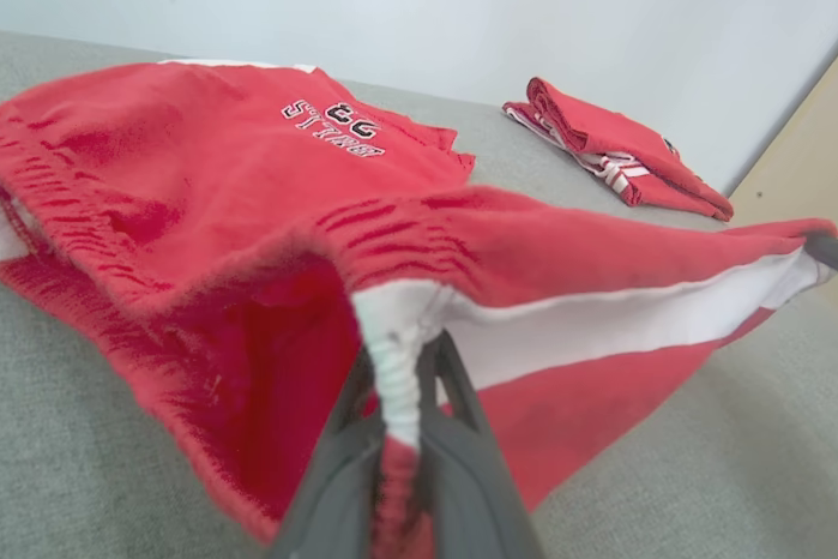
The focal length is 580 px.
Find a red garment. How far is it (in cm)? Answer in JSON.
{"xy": [615, 148], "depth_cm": 49.0}
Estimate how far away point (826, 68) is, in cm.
115.6
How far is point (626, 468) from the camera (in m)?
0.247
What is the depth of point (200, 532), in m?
0.158
